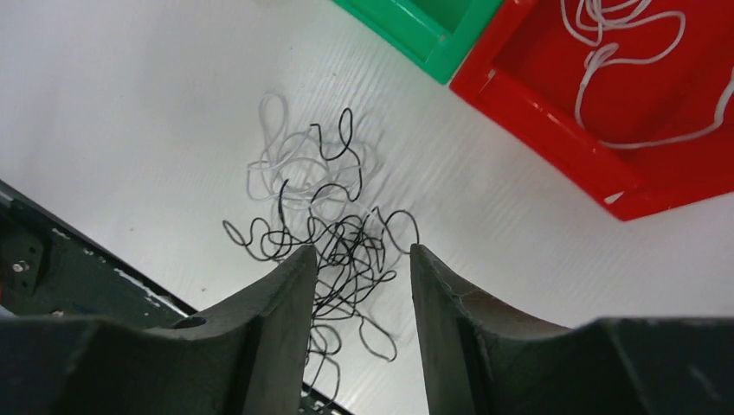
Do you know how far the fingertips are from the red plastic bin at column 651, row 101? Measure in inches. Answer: approximately 7.2 inches
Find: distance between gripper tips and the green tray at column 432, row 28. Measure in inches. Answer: approximately 4.5 inches
